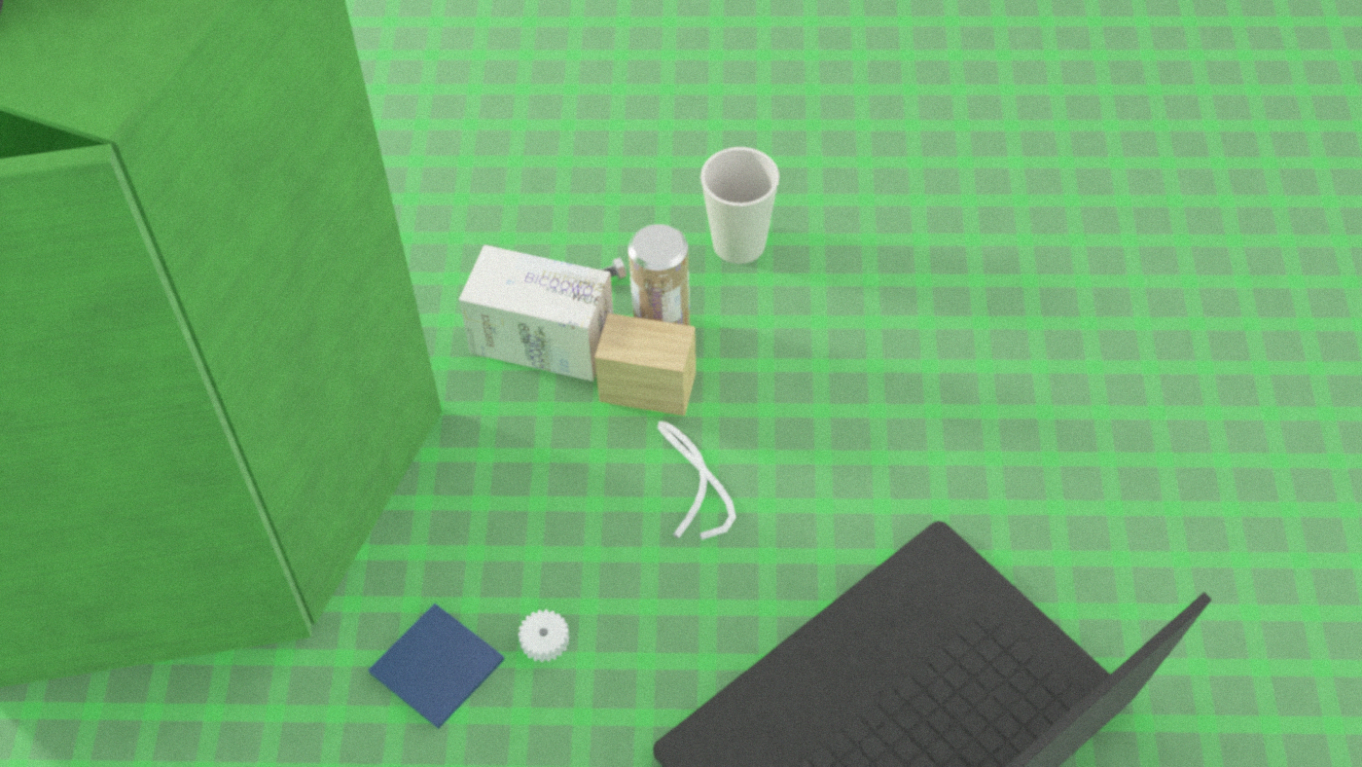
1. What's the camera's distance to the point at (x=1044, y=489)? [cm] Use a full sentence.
From where the picture was taken, the point at (x=1044, y=489) is about 157 cm away.
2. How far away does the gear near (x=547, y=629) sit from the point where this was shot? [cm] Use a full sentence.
The gear near (x=547, y=629) sits 149 cm from the camera.
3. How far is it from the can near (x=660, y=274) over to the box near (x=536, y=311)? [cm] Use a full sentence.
The actual distance between the can near (x=660, y=274) and the box near (x=536, y=311) is close to 12 cm.
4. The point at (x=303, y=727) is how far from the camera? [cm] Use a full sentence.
From the viewpoint of this photo, the point at (x=303, y=727) is 145 cm away.
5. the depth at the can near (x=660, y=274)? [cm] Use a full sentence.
Along the camera's viewing axis, the can near (x=660, y=274) is 156 cm out.
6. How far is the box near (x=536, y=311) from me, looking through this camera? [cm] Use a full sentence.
The picture puts the box near (x=536, y=311) at a depth of 159 cm.
